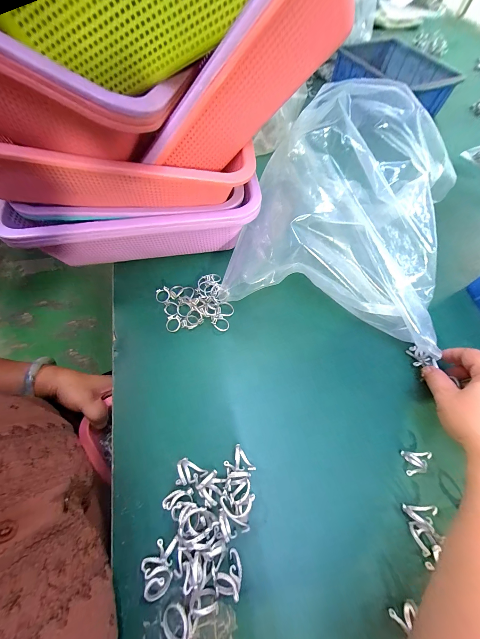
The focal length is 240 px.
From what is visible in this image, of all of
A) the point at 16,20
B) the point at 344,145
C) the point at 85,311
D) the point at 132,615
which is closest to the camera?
the point at 16,20

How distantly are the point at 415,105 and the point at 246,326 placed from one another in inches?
12.16

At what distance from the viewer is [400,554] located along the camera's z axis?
21.0cm

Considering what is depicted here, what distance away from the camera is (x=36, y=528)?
16.4 cm

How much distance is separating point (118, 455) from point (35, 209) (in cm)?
27.6

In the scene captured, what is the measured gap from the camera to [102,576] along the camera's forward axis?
188 mm

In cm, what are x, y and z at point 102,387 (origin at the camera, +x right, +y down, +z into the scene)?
(-19.9, 9.9, 34.0)

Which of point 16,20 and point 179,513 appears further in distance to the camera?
point 179,513

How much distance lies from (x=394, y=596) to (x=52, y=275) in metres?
1.54

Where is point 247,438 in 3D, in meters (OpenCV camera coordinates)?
(0.008, 0.128, 0.253)

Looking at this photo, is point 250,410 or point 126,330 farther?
point 126,330

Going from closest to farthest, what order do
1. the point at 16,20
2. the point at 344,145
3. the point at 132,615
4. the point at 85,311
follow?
the point at 16,20
the point at 132,615
the point at 344,145
the point at 85,311

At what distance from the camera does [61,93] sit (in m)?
0.14

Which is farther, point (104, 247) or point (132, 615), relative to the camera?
point (104, 247)

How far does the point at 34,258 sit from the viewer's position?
118.4 cm

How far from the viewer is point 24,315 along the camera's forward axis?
107.8 centimetres

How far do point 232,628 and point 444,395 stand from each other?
0.27m

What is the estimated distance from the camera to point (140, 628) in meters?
0.19

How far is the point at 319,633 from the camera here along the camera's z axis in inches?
7.49

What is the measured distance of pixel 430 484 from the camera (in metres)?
0.23

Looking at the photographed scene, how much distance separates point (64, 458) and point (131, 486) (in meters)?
0.07

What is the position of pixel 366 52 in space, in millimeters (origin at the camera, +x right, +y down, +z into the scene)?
(319, -674, 594)

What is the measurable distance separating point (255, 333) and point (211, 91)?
0.770ft
